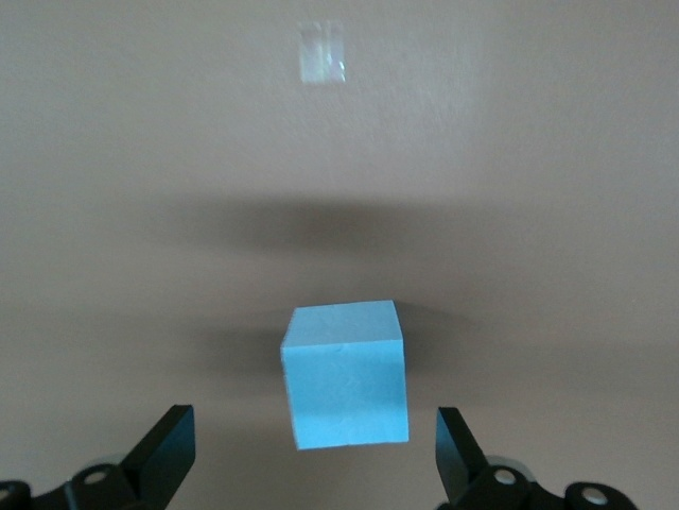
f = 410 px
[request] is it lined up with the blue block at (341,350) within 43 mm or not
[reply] Yep
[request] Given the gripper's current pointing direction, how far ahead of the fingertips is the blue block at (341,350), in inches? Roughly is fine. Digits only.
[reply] 1
